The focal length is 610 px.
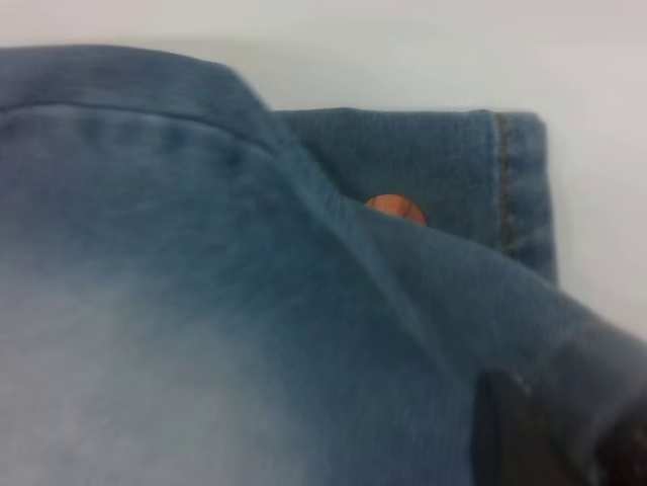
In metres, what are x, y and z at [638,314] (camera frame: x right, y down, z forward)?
(0.118, 0.024, 0.228)

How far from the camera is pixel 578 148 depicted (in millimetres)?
252

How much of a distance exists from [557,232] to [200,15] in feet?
0.70

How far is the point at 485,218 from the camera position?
0.25 metres

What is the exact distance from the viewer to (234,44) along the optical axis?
0.32 meters

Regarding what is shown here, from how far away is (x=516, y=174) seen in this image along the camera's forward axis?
0.25 m

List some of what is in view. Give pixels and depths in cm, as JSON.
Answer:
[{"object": "hem", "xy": [504, 172], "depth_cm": 25.2}]

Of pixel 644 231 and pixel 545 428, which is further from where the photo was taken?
pixel 644 231

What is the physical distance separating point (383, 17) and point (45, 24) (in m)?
0.20

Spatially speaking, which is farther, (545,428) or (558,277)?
(558,277)

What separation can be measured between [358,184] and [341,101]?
0.05 meters

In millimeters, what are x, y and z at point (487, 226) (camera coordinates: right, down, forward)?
(68, -9, 248)

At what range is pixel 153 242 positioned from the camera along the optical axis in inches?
9.28

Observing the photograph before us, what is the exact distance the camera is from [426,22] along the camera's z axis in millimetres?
288

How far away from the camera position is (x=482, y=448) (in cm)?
12.3

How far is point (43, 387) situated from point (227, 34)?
7.65 inches

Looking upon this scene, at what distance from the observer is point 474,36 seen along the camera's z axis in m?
0.28

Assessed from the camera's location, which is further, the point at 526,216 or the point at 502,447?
the point at 526,216
